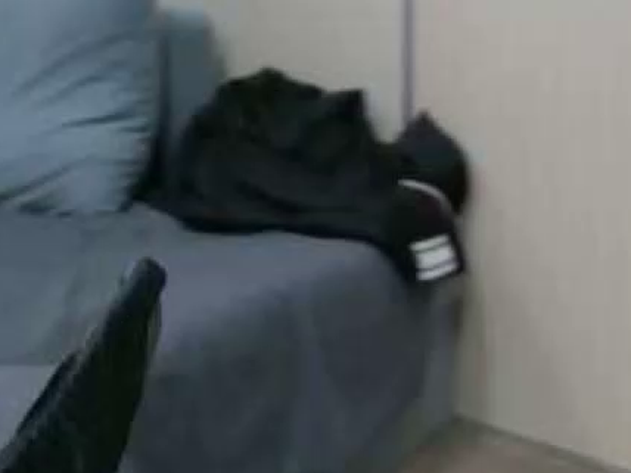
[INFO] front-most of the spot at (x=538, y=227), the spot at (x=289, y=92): The spot at (x=538, y=227).
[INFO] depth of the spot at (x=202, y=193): 47.6 in.
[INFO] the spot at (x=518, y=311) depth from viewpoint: 45.5 in.
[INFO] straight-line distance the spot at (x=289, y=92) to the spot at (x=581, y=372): 24.8 in.
